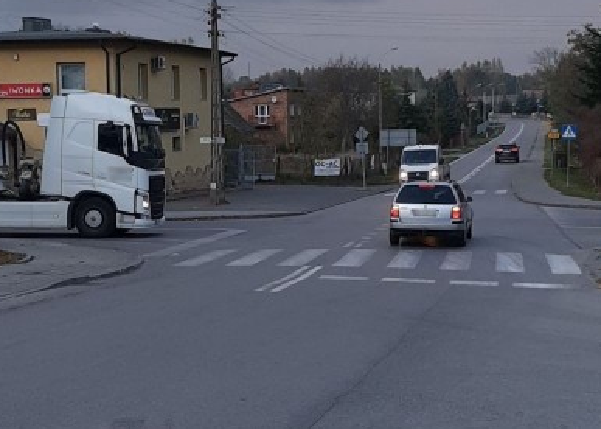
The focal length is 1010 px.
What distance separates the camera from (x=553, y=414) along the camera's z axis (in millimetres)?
7829

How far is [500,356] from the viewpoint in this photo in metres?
10.4

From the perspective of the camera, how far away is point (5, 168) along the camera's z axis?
27839 millimetres

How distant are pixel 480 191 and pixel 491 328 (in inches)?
1684

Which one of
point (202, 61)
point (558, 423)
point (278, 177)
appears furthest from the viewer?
point (278, 177)

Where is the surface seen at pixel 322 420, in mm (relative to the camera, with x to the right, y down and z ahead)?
(168, 1549, 7752)

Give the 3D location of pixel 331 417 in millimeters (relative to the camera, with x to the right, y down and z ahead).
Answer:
(241, 1545, 7845)

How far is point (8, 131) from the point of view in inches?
1139

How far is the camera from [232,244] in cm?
2542

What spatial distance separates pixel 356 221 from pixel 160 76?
685 inches

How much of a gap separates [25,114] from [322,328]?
3352 centimetres

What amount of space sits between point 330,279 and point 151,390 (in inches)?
357

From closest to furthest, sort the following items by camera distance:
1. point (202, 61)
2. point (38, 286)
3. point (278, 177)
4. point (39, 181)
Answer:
point (38, 286)
point (39, 181)
point (202, 61)
point (278, 177)

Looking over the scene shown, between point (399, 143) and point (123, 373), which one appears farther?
point (399, 143)

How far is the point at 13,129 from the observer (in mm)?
29027

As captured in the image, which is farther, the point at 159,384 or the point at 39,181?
the point at 39,181

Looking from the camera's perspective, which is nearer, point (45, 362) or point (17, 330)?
point (45, 362)

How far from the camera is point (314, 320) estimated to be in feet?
42.2

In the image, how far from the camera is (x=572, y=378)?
30.2 ft

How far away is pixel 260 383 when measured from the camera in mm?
9057

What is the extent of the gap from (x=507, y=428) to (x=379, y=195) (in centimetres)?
4624

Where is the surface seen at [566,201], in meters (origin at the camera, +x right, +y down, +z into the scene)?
(11.51, -0.56, 43.37)

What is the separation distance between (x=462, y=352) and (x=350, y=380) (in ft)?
6.22
